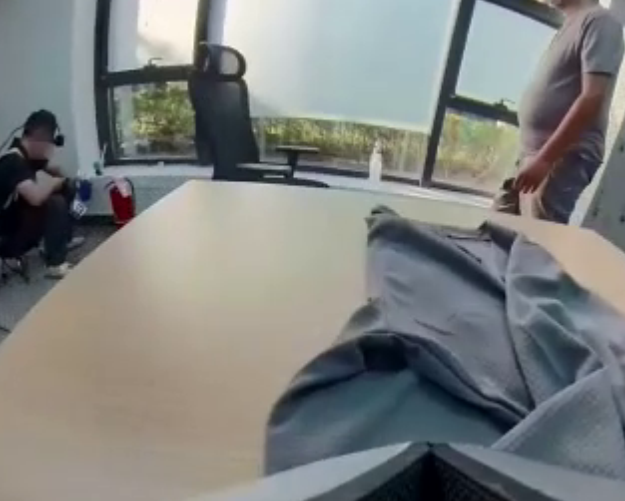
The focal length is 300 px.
depth from camera for the point at (472, 138)
=> I'd estimate 7 feet.
What is the range offset of the point at (370, 140) behind the point at (144, 284)?
=> Close to 6 feet.
In this image, is the point at (282, 372) over 1 foot away from the camera?
=> no
How far does the point at (336, 92) lie from the point of view of this shot?
=> I'd say 7 feet.
For this image, is the point at (416, 212) less than 4 feet away from the camera?
=> yes
I'd like the distance from the camera to the point at (198, 52).
=> 7 feet from the camera.
